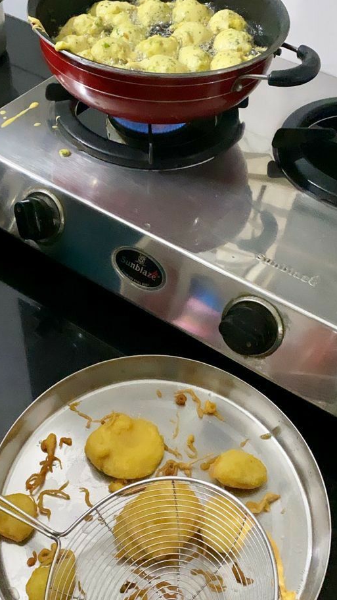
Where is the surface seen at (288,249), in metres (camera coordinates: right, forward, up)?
(0.12, 0.56, 0.05)

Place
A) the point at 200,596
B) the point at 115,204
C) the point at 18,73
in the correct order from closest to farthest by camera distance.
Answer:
the point at 200,596 → the point at 115,204 → the point at 18,73

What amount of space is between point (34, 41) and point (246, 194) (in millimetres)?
671

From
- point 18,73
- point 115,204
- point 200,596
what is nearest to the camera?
point 200,596

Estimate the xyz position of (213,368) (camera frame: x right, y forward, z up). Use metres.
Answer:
(0.05, 0.60, -0.07)

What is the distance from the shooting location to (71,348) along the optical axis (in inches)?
25.5

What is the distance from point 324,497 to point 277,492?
43mm

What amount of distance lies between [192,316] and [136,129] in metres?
0.25

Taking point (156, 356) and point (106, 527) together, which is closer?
point (106, 527)

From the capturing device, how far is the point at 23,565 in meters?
0.49

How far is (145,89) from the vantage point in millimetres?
522

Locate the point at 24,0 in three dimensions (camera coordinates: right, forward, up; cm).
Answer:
(-27, 108, 57)

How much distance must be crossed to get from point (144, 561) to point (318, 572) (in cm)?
15

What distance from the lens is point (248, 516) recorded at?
1.62 ft

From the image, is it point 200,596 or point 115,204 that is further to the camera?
point 115,204

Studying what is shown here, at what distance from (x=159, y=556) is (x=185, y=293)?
0.24 m

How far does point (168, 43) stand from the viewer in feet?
2.08

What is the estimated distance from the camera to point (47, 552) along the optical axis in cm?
50

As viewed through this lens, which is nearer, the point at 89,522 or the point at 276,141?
the point at 89,522

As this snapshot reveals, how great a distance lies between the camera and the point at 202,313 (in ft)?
1.88

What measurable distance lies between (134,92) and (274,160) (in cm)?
20

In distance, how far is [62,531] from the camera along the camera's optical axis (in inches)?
19.3

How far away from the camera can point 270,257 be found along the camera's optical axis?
55cm
